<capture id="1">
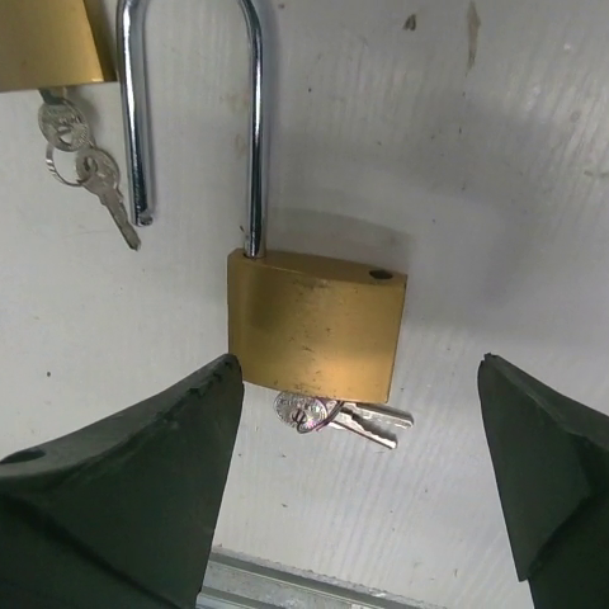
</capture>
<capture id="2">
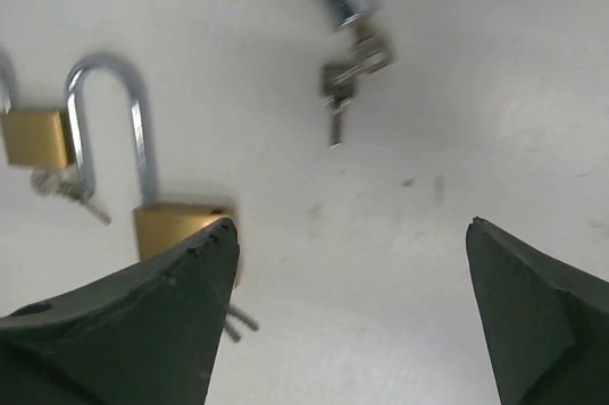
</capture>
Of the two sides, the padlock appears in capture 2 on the left.
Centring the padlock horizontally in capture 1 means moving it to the right.
